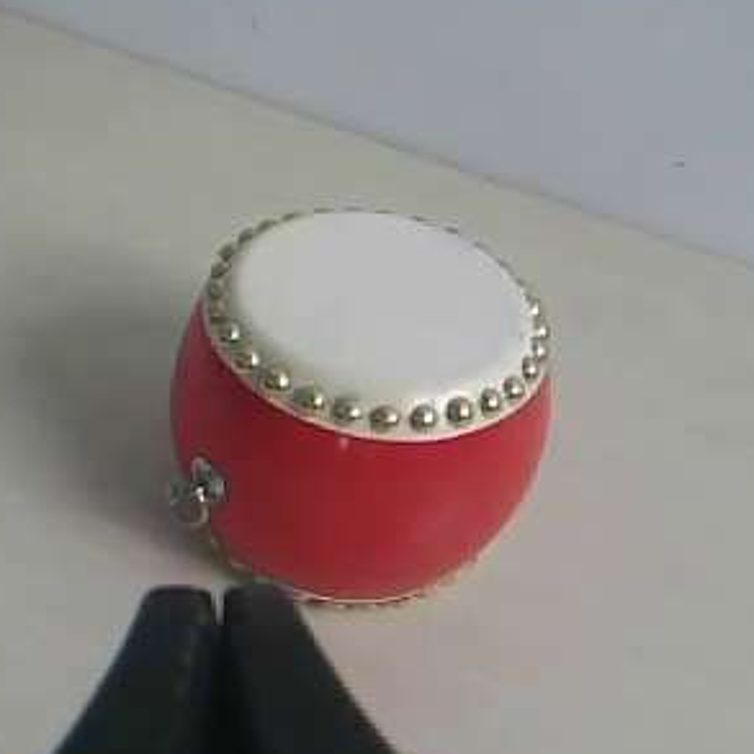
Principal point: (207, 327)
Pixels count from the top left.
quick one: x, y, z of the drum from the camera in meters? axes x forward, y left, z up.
(0.405, -0.048, -0.039)
